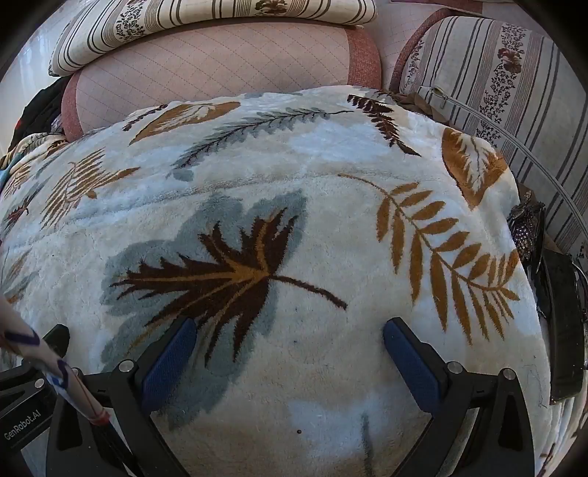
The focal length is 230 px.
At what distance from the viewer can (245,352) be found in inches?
3.83

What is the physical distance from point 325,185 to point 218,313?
0.119m

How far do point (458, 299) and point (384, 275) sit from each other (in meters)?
0.058

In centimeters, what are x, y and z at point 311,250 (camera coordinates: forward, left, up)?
(13.2, -1.2, 0.1)

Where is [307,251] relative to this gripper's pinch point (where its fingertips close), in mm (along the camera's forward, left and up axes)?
(3, -9, 37)

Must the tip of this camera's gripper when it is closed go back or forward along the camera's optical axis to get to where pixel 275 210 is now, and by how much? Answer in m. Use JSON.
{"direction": "forward", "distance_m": 0.021}

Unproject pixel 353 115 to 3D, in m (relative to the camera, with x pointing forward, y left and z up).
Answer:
(0.263, -0.088, 0.192)

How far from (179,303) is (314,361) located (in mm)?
76

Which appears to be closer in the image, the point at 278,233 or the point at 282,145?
the point at 278,233

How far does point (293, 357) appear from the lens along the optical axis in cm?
9.6

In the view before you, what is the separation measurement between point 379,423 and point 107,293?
0.166m

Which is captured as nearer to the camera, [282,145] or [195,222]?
[195,222]

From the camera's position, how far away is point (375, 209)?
155 mm

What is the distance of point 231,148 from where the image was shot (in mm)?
197

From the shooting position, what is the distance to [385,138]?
22.7 cm

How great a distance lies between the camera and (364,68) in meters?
0.355

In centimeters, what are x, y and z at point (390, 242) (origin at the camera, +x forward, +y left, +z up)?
(13.8, -6.6, 0.7)

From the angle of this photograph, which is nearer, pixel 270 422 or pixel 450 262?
pixel 270 422

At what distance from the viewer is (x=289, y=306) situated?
112 millimetres

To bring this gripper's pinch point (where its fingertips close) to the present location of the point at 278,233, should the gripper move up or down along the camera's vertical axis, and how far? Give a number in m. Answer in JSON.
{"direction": "up", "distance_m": 0.049}

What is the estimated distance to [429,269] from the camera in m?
0.128

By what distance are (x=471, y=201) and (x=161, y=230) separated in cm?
29.1

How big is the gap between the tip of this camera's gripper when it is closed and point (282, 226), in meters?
0.055

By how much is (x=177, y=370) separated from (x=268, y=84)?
0.480 meters

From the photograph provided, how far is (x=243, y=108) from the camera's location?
0.871 feet

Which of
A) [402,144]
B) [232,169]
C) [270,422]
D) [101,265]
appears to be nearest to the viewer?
[270,422]

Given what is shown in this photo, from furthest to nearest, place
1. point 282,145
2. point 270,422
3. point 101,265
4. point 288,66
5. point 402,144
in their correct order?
1. point 288,66
2. point 402,144
3. point 282,145
4. point 101,265
5. point 270,422
